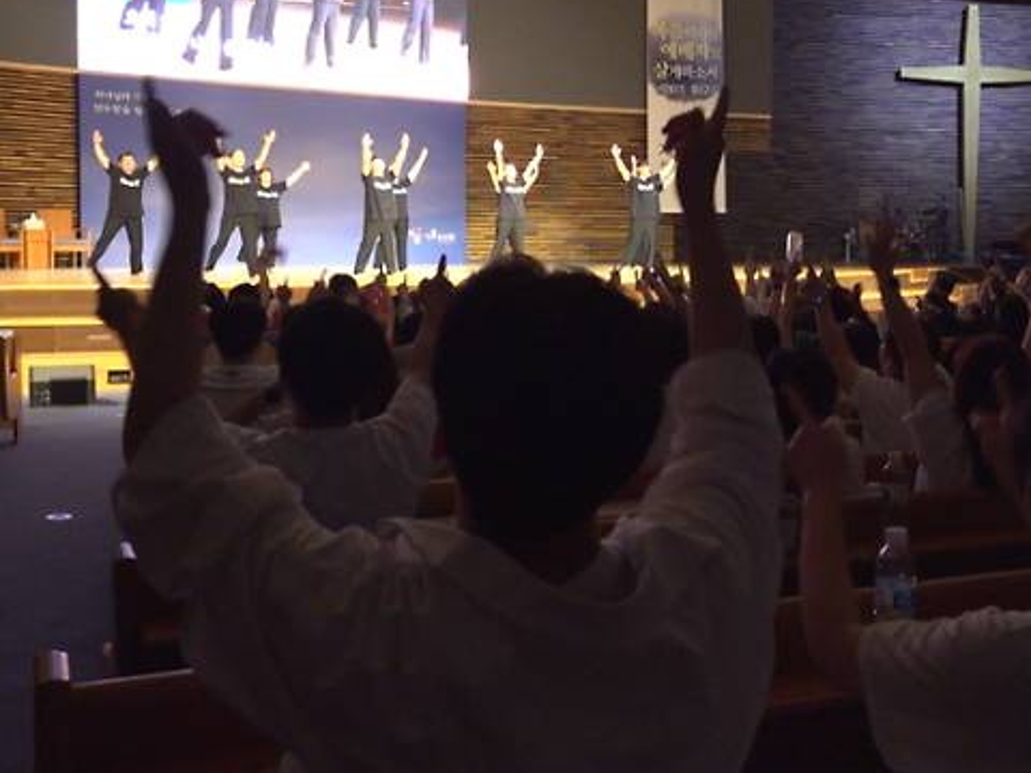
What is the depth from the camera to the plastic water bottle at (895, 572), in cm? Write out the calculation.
Edge pixels: (895, 525), (895, 619)
True span across the line of sight ≈ 16.6 cm
Span in pixels = 619 − 525 = 94 px
Focal length ≈ 1430 px
Depth = focal length × true span ÷ span in pixels = 1430 × 16.6 ÷ 94 = 252.5 cm
